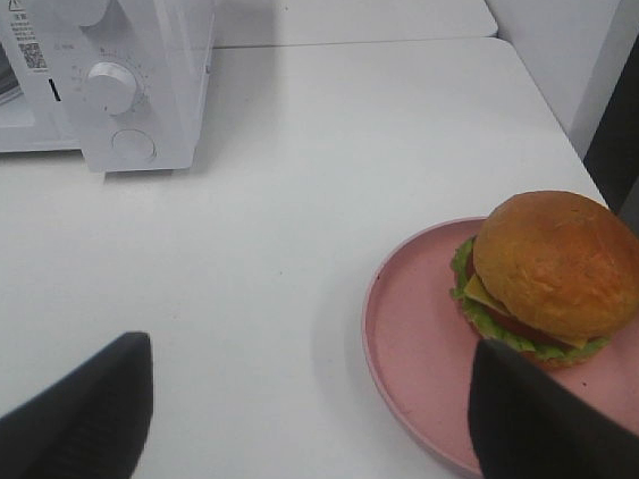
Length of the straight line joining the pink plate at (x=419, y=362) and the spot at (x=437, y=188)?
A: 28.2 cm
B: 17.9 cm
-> B
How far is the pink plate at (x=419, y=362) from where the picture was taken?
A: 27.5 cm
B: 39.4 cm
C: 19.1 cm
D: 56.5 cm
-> B
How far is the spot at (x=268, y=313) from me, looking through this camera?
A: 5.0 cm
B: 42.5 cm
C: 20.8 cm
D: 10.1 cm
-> B
